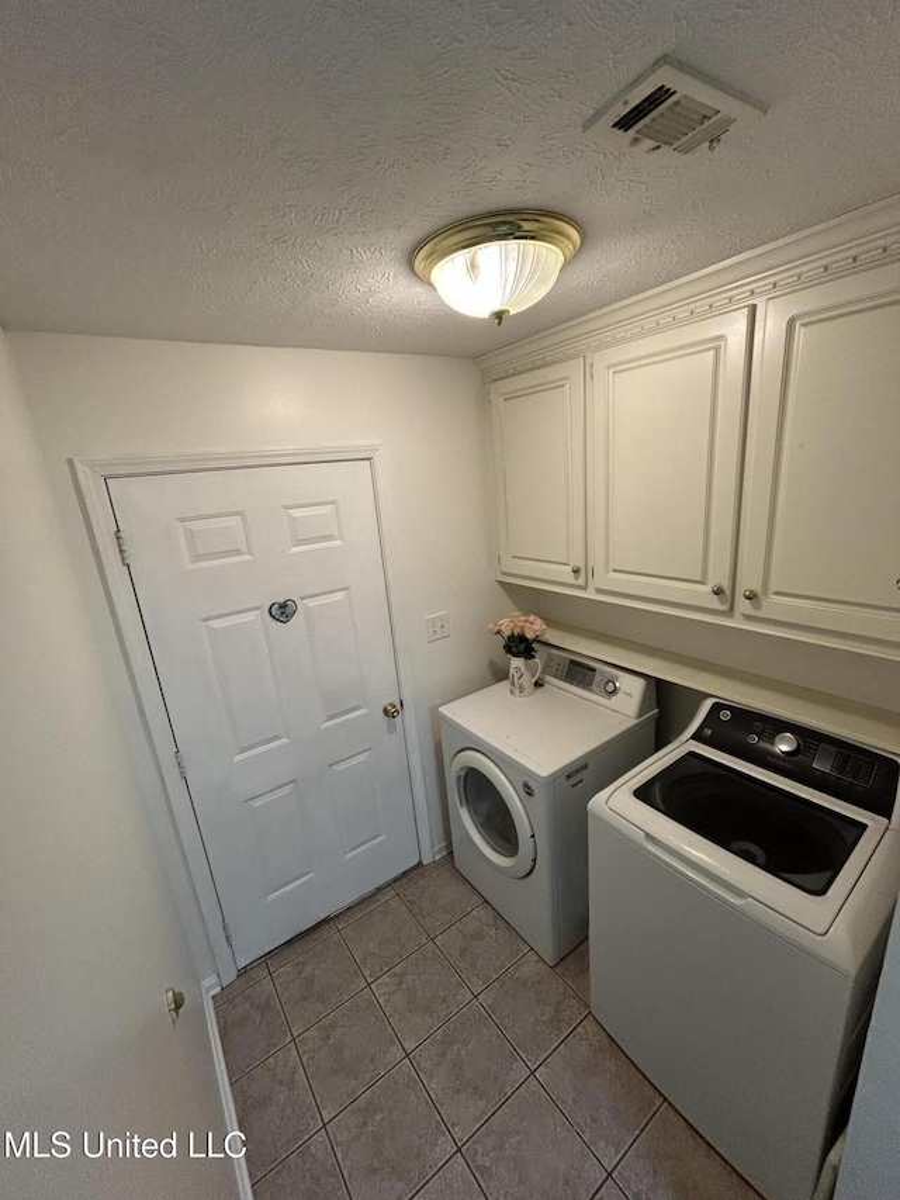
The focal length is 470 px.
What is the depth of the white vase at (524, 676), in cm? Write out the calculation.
Endpoints: (522, 657), (522, 697)
Physical size ≈ 17.5 cm
Apparent size = 697 − 657 = 40 px
Distance = focal length × physical size ÷ apparent size = 470 × 17.5 ÷ 40 = 205.6 cm
